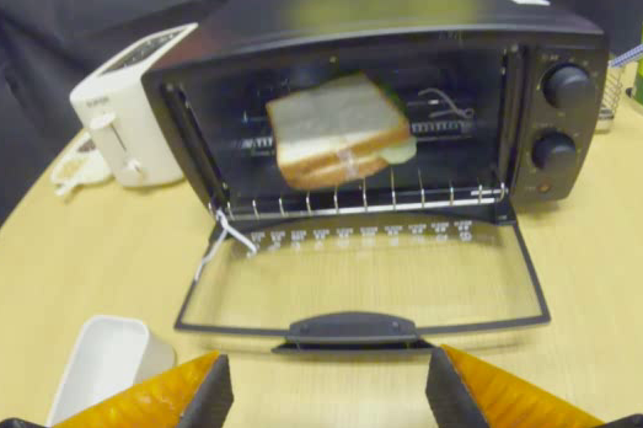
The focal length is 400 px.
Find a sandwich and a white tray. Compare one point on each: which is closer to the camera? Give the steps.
Sandwich: pixel (338, 129), depth ≈ 27.4 cm
White tray: pixel (101, 365), depth ≈ 23.3 cm
Compare the depths: 23.3 < 27.4
Closer: white tray
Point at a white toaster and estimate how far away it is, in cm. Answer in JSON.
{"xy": [129, 111], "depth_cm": 34.3}
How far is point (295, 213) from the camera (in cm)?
31.4
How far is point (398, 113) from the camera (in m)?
0.262
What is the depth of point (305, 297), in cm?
27.8
